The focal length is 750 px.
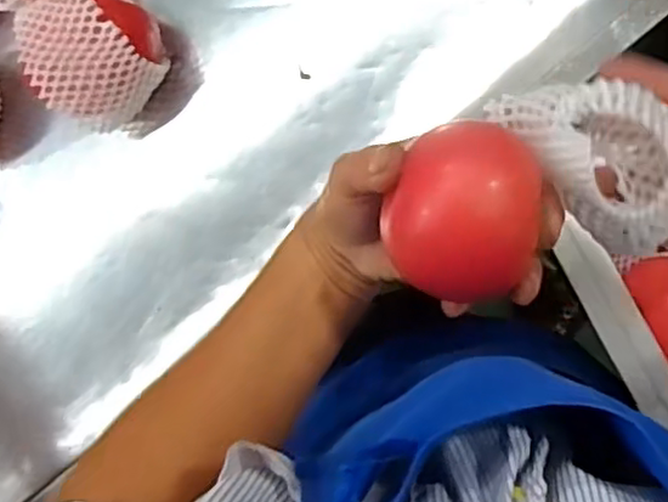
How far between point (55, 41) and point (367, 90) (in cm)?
21.1

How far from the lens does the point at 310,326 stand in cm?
37.9

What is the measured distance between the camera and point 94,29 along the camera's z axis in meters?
0.501

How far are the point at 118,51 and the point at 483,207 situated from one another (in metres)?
0.319

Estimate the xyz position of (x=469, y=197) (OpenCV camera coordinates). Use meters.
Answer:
(0.054, -0.022, 0.286)

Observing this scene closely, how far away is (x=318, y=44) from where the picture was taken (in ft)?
1.731

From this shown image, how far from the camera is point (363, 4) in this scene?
517 mm

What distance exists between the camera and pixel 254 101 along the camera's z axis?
0.554m

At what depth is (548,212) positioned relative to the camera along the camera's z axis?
29.9 centimetres

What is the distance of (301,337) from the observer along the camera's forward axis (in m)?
0.378

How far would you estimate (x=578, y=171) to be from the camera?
28.2 cm

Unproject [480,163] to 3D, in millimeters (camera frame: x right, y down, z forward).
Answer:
(59, -36, 289)

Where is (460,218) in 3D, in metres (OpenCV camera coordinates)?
(0.050, -0.014, 0.287)

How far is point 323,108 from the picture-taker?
53.8 cm
